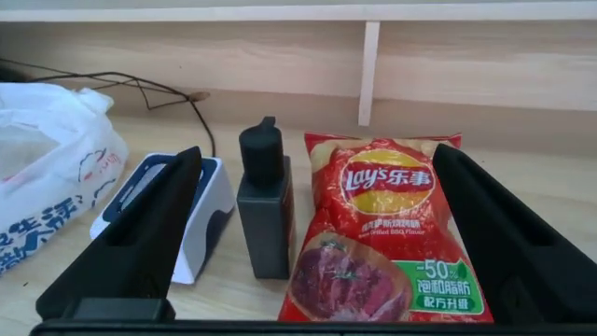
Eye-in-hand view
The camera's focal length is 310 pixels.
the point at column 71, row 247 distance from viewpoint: 33 centimeters.
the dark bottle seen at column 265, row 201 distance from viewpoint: 22 centimeters.
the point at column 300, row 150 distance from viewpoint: 45 centimeters.
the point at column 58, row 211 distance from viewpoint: 33 centimeters.
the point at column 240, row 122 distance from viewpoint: 53 centimeters.
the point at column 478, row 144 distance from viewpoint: 43 centimeters.
